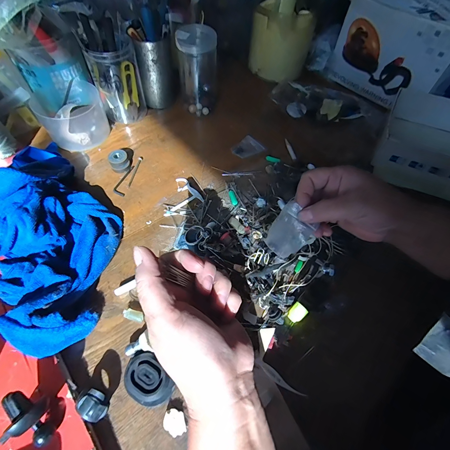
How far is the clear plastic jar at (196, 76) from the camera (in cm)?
44.2
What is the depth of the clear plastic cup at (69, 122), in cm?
42.2
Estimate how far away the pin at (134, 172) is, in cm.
40.1
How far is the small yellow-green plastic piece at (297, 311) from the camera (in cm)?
28.6
